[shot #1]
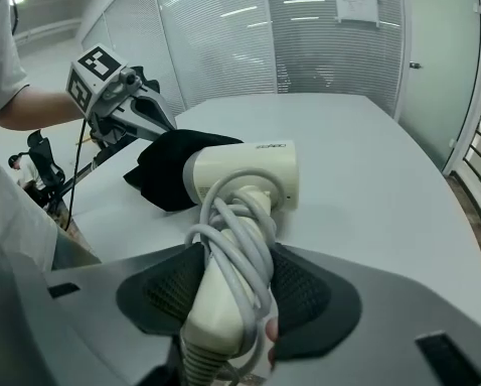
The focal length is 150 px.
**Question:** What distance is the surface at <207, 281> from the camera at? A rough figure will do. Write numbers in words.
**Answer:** Eight centimetres

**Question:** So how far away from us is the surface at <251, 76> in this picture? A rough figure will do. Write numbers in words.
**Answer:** One hundred ten centimetres

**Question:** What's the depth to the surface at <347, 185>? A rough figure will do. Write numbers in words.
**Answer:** Twenty-two centimetres

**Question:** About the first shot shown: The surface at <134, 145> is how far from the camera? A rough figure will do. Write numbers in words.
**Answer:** Fifty-two centimetres

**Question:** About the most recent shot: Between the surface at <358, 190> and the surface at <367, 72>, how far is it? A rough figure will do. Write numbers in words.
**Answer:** One hundred twenty-nine centimetres

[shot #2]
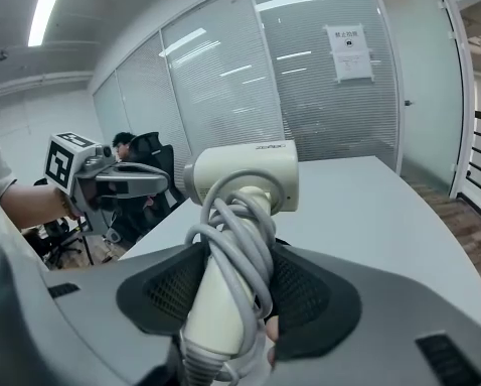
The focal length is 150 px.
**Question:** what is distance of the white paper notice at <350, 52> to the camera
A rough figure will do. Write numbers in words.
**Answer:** Seventy-three centimetres

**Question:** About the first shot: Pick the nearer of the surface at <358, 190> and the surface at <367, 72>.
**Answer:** The surface at <358, 190>

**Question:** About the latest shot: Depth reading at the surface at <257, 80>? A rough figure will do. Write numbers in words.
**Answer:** One hundred ten centimetres

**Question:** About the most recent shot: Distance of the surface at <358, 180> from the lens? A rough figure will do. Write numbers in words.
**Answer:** Fifty-five centimetres

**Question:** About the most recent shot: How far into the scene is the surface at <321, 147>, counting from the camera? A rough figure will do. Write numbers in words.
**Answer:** One hundred twenty-one centimetres

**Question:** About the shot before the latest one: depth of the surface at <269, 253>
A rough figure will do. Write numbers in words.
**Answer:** Ten centimetres

